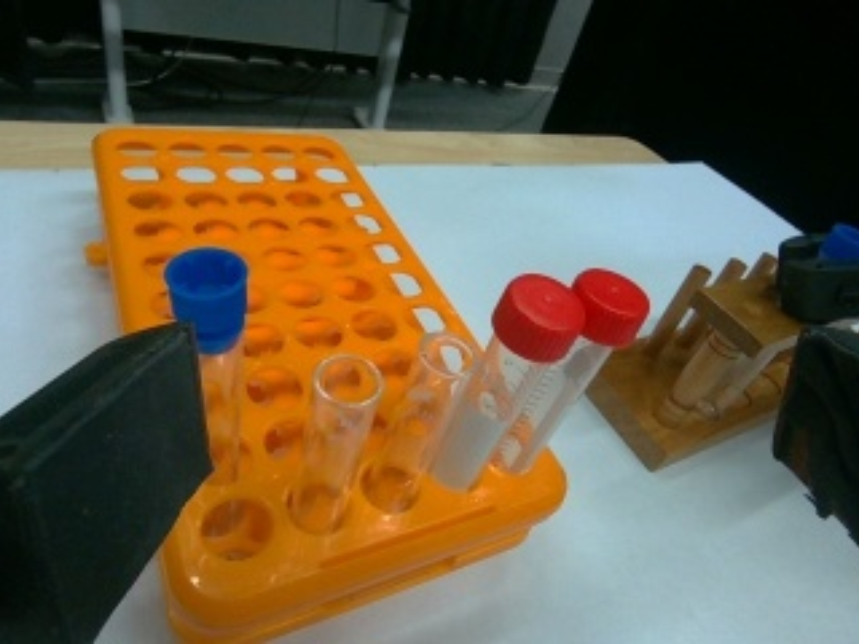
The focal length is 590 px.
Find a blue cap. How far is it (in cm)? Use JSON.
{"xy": [208, 272], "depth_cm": 12.4}
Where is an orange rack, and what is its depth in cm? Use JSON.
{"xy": [256, 194], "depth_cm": 27.5}
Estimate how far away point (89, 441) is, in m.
0.060
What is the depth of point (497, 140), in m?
0.580
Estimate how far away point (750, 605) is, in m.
0.235
